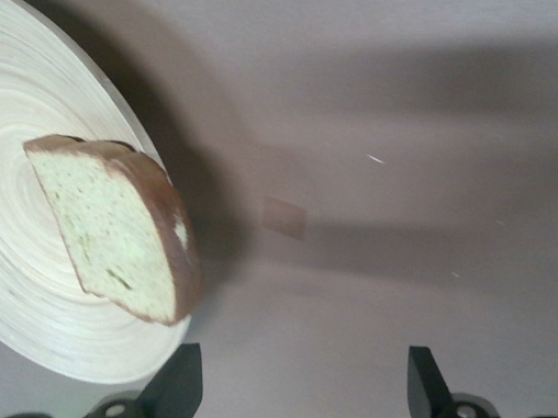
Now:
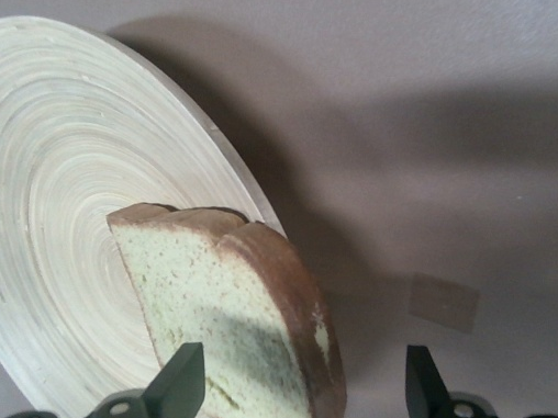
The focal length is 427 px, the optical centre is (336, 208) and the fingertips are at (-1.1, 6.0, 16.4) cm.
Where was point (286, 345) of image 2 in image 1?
[155, 236]
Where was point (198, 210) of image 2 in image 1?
[99, 142]
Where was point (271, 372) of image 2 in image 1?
[148, 257]
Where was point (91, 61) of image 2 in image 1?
[0, 13]
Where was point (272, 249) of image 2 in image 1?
[146, 171]
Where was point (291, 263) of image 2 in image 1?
[159, 181]
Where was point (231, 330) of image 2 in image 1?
[121, 230]
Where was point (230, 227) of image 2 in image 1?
[118, 154]
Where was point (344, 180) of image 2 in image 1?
[214, 126]
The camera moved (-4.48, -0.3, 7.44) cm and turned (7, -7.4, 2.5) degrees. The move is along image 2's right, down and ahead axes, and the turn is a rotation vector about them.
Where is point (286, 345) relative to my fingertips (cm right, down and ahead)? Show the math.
Match in image 1: (155, 236)
Lens distortion: small
With the camera's turn undone = (155, 236) rotated by (-7, 7.4, -2.5) degrees = (217, 293)
Shift in x = 217 − 286 = -69 px
Pixels from centre = 217 − 336 = -119 px
Depth = (focal length × move right − pixels from centre × move ahead) ÷ shift = (427 × (-4.48) − (-119) × 7.44) ÷ (-69) = (-1912.96 − (-885.36)) ÷ (-69) = -1027.6 ÷ (-69) = 14.9 cm
Right of the camera = (x − centre x) × depth ÷ focal length = (286 − 336) × 14.9 ÷ 427 = -1.7 cm
Down from the camera = (y − centre y) × depth ÷ focal length = (345 − 208) × 14.9 ÷ 427 = 4.8 cm
From the fingertips = (right, down, depth) − fingertips = (-1.7, 4.8, 14.9) − (-1.1, 6.0, 16.4) = (-0.6, -1.2, -1.5) cm
Between the fingers? maybe
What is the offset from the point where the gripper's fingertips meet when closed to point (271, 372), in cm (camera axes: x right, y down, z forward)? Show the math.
Match in image 1: (148, 257)
Lens distortion: small
With the camera's turn undone = (148, 257) rotated by (-7, 7.4, -2.5) degrees = (211, 314)
Shift in x = 211 − 271 = -60 px
Pixels from centre = 211 − 336 = -125 px
Depth = (focal length × move right − pixels from centre × move ahead) ÷ shift = (427 × (-4.48) − (-125) × 7.44) ÷ (-60) = (-1912.96 − (-930)) ÷ (-60) = -982.96 ÷ (-60) = 16.4 cm
Right of the camera = (x − centre x) × depth ÷ focal length = (271 − 336) × 16.4 ÷ 427 = -2.5 cm
Down from the camera = (y − centre y) × depth ÷ focal length = (372 − 208) × 16.4 ÷ 427 = 6.3 cm
From the fingertips = (right, down, depth) − fingertips = (-2.5, 6.3, 16.4) − (-1.1, 6.0, 16.4) = (-1.4, 0.3, 0.0) cm
Between the fingers? yes
